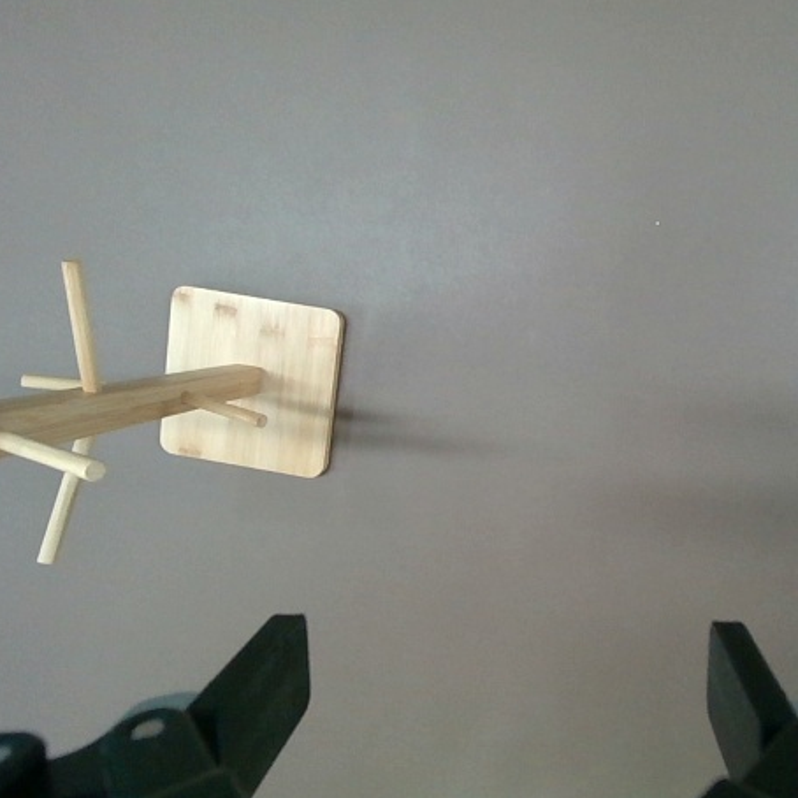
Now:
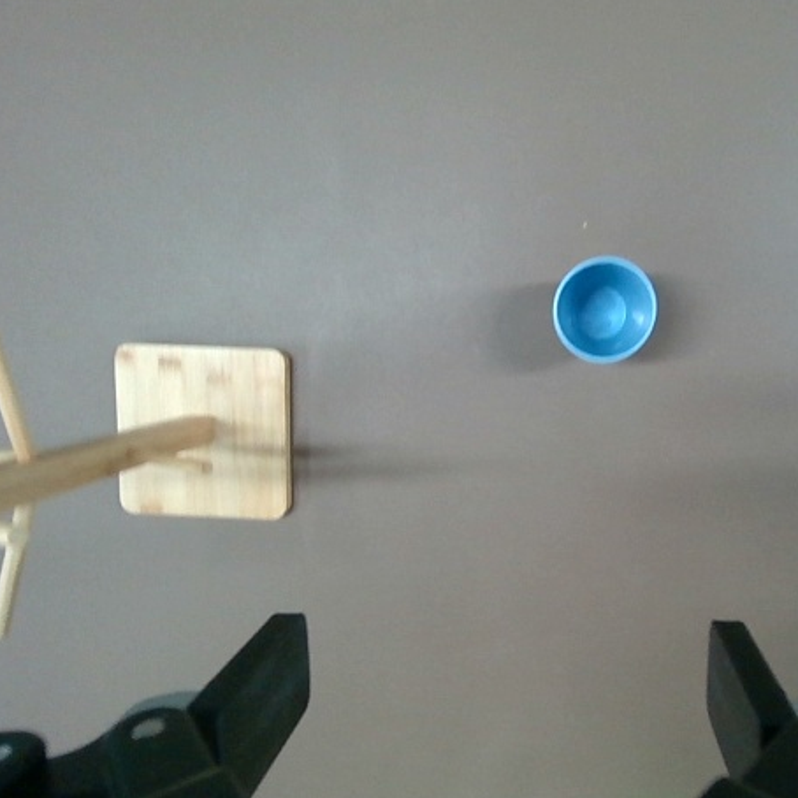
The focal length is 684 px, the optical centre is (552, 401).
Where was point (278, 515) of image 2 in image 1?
[313, 475]
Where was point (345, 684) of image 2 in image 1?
[359, 648]
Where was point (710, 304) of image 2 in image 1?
[772, 319]
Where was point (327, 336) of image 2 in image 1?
[385, 302]
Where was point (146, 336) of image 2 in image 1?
[205, 280]
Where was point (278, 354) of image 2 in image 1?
[334, 314]
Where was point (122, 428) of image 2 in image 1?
[171, 368]
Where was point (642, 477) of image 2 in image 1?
[680, 482]
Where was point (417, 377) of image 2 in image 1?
[469, 354]
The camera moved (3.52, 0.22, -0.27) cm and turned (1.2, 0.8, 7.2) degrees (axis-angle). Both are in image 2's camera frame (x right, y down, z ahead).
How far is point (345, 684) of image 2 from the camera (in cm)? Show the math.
In image 1: (359, 648)
Lens distortion: small
Corrected for the turn = (359, 648) rotated by (-1.2, -0.8, -7.2) degrees = (381, 688)
Disparity in x = 381 - 345 = 36 px
Pixels from centre = 381 - 552 = -171 px
Depth = (focal length * move right - pixels from centre * move ahead) / disparity = (684 * 3.52 - (-171) * (-0.27)) / 36 = (2407.68 - 46.17) / 36 = 2361.51 / 36 = 65.6 cm
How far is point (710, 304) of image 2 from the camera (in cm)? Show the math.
In image 1: (772, 319)
Lens distortion: small
Corrected for the turn = (772, 319) rotated by (-1.2, -0.8, -7.2) degrees = (750, 308)
Disparity in x = 750 - 710 = 40 px
Pixels from centre = 750 - 552 = 198 px
Depth = (focal length * move right - pixels from centre * move ahead) / disparity = (684 * 3.52 - 198 * (-0.27)) / 40 = (2407.68 - (-53.46)) / 40 = 2461.14 / 40 = 61.5 cm
